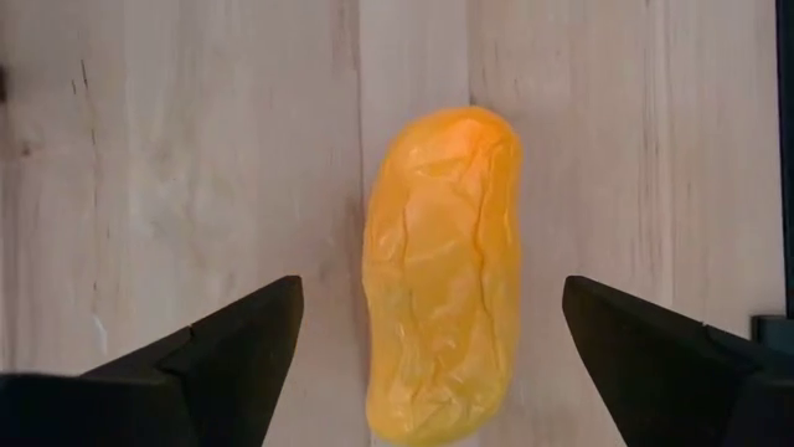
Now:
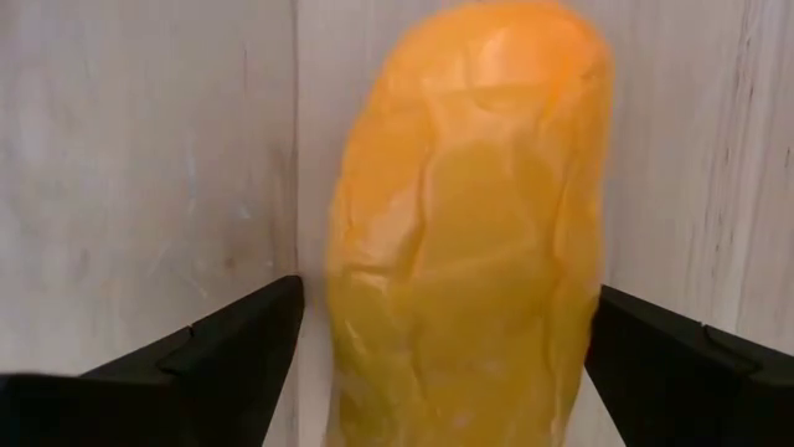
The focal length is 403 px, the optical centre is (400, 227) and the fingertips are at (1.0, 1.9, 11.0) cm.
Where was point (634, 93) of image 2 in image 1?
[578, 152]
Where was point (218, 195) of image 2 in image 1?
[315, 231]
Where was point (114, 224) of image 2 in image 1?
[250, 254]
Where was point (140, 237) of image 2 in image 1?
[266, 262]
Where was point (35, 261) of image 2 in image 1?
[201, 282]
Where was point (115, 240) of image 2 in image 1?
[250, 265]
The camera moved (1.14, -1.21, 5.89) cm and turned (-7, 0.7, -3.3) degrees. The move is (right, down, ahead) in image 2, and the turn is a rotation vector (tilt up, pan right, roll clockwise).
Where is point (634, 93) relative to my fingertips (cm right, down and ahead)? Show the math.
Match in image 1: (578, 152)
Lens distortion: small
With the camera's turn undone = (578, 152) rotated by (7, -0.7, 3.3) degrees = (583, 111)
Disparity in x = 583 − 634 = -51 px
Pixels from centre = 583 − 400 = 183 px
Depth = (focal length × move right − pixels from centre × move ahead) / disparity = (403 × 1.14 − 183 × 5.89) / (-51) = (459.42 − 1077.87) / (-51) = -618.45 / (-51) = 12.1 cm
Right of the camera = (x − centre x) × depth / focal length = (634 − 400) × 12.1 / 403 = 7.0 cm
Down from the camera = (y − centre y) × depth / focal length = (93 − 227) × 12.1 / 403 = -4.0 cm
Offset = (right, down, depth) − fingertips = (7.0, -4.0, 12.1) − (1.0, 1.9, 11.0) = (6.0, -5.9, 1.1) cm
Would the fingertips close on that exact spot? no
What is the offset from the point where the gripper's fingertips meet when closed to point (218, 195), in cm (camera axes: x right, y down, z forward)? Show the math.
Match in image 1: (315, 231)
Lens distortion: small
With the camera's turn undone = (315, 231) rotated by (7, -0.7, 3.3) degrees = (311, 176)
Disparity in x = 311 − 218 = 93 px
Pixels from centre = 311 − 400 = -89 px
Depth = (focal length × move right − pixels from centre × move ahead) / disparity = (403 × 1.14 − (-89) × 5.89) / 93 = (459.42 − (-524.21)) / 93 = 983.63 / 93 = 10.6 cm
Right of the camera = (x − centre x) × depth / focal length = (218 − 400) × 10.6 / 403 = -4.8 cm
Down from the camera = (y − centre y) × depth / focal length = (195 − 227) × 10.6 / 403 = -0.8 cm
Offset = (right, down, depth) − fingertips = (-4.8, -0.8, 10.6) − (1.0, 1.9, 11.0) = (-5.8, -2.7, -0.4) cm
Would the fingertips close on that exact spot? no
